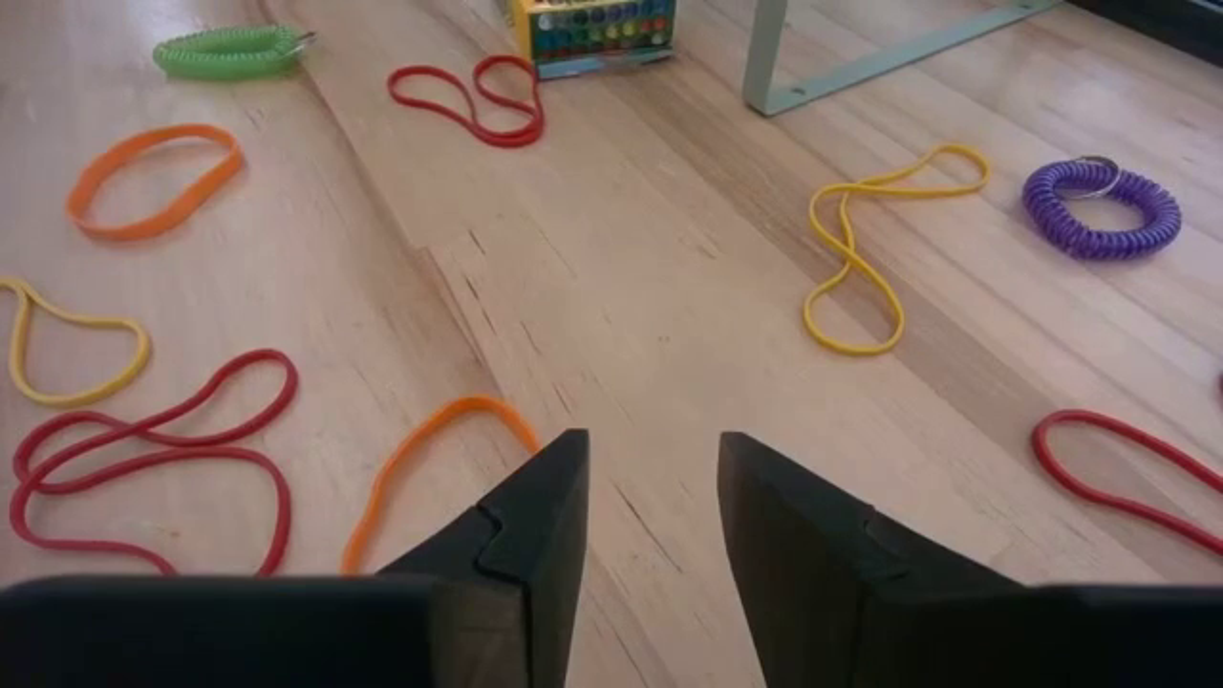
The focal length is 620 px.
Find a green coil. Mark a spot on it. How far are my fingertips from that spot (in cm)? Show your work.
Where the fingertips would meet: at (666, 453), depth ≈ 10.9 cm
Green coil: at (228, 50), depth ≈ 29.5 cm
Ahead = object depth - fingertip depth = 29.5 - 10.9 = 18.6 cm
Right of the fingertips ≈ -19.2 cm
Down from the fingertips ≈ -16.2 cm
Total distance = √(ahead² + right² + down²) = √(18.6² + (-19.2)² + (-16.2)²) = 31.3 cm
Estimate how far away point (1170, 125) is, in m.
0.273
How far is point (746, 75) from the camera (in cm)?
26.6
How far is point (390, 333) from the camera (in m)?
0.195
